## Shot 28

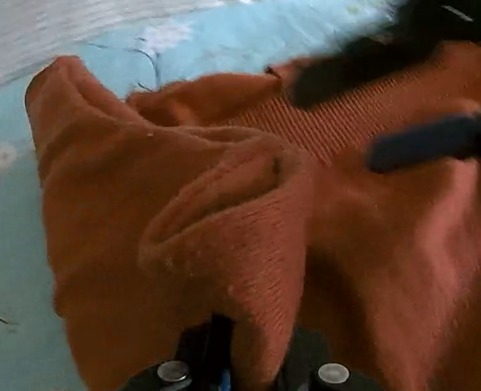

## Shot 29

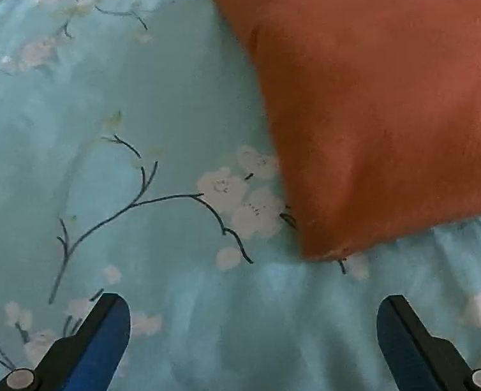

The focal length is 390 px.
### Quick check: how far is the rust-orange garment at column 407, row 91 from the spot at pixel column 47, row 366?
Estimated: 19.2 centimeters.

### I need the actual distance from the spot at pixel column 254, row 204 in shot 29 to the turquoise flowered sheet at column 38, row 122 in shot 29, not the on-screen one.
Somewhere around 16.8 centimeters.

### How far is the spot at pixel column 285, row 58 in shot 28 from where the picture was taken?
Approximately 36.5 centimeters.

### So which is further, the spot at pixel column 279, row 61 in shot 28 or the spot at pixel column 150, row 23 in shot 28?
I think the spot at pixel column 150, row 23 in shot 28.

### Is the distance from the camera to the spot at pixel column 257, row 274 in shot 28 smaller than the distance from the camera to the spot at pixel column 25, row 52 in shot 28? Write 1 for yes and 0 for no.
1

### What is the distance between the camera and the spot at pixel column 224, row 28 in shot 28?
The spot at pixel column 224, row 28 in shot 28 sits about 42.6 centimeters away.

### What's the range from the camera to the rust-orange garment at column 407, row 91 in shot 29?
I'd say 18.4 centimeters.

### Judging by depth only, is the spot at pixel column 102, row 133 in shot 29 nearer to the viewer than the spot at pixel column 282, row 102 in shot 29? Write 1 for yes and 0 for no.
0

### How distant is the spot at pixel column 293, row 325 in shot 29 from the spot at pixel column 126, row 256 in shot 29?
approx 8.3 centimeters

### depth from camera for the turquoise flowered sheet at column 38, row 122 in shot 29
24.6 centimeters, roughly.

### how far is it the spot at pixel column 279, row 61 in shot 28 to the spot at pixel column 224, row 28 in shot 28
Roughly 10.6 centimeters in a straight line.

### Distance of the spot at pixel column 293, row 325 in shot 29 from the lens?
15.3 centimeters, roughly.

